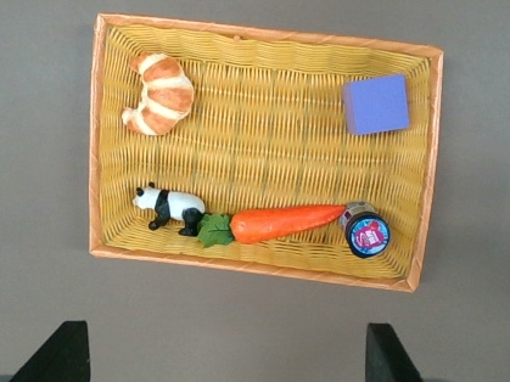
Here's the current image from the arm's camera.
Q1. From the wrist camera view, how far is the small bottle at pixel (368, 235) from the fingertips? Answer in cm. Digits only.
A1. 37.7

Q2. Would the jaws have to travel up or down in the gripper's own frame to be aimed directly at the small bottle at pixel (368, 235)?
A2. down

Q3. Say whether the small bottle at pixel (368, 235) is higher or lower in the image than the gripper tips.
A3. higher

